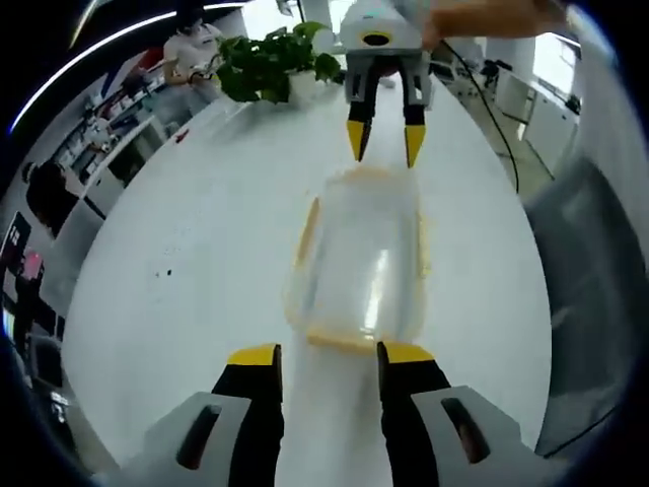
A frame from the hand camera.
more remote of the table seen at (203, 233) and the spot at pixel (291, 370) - The table seen at (203, 233).
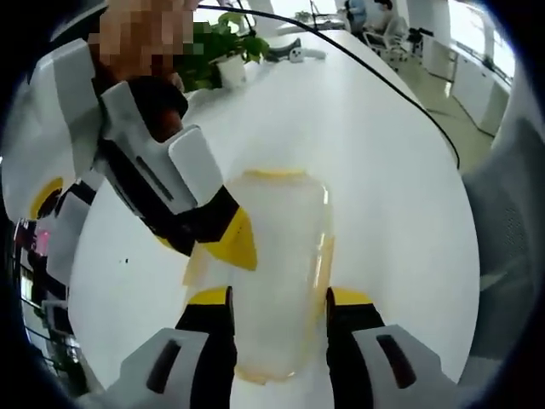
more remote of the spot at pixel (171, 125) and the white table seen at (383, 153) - The white table seen at (383, 153).
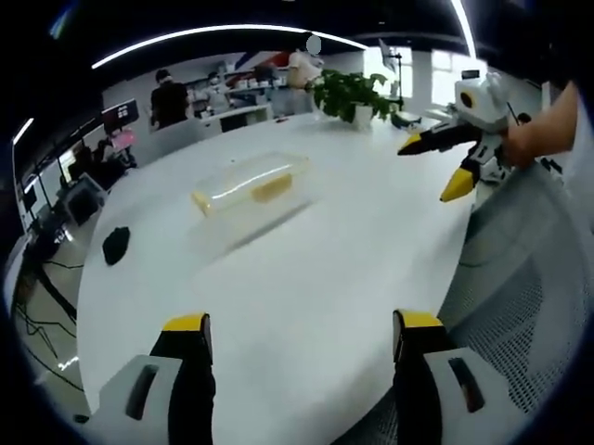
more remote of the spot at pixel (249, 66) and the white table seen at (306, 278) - The spot at pixel (249, 66).
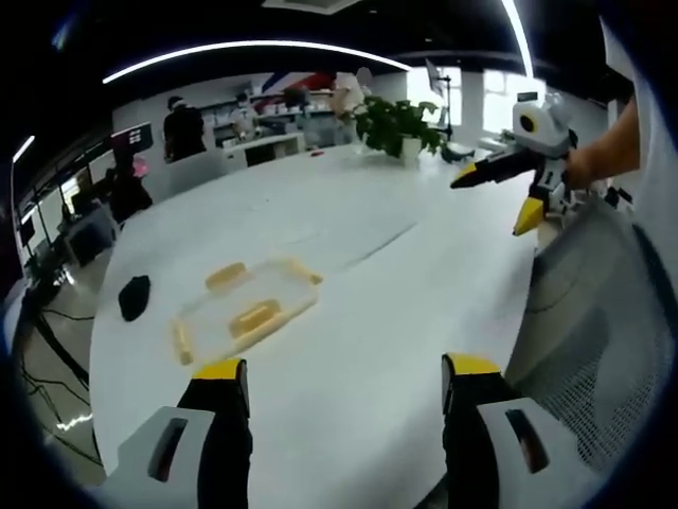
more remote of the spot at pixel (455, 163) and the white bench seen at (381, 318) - The spot at pixel (455, 163).
